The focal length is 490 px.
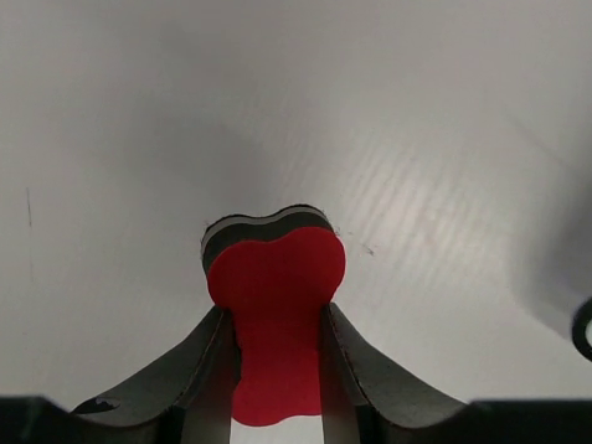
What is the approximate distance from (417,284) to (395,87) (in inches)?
3.48

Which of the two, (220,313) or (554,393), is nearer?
(220,313)

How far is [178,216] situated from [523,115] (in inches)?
6.13

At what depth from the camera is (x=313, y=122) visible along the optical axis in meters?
0.211

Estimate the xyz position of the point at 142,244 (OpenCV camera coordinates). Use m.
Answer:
(-0.070, 0.011, 0.219)

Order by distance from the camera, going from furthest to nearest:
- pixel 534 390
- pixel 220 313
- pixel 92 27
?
1. pixel 534 390
2. pixel 92 27
3. pixel 220 313

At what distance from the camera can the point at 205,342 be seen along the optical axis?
0.104 meters

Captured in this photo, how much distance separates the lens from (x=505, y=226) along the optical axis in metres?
0.222

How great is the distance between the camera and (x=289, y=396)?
15.2 cm

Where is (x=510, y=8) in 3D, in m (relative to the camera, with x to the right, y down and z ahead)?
(0.087, -0.087, 0.205)

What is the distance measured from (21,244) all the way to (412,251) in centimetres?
17.9

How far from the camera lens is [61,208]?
215 millimetres

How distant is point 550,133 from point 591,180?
0.096 ft

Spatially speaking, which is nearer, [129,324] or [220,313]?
[220,313]

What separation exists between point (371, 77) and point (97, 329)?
0.169 m

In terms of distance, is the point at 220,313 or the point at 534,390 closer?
the point at 220,313

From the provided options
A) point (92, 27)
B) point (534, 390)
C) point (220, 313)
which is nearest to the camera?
point (220, 313)

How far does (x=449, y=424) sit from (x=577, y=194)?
216 millimetres

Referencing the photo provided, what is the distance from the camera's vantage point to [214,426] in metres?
0.096

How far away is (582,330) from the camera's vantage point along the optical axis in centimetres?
20.8

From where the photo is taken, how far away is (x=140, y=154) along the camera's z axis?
211 mm

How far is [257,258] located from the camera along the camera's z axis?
130 millimetres

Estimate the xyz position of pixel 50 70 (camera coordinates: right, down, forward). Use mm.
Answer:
(-103, -63, 204)
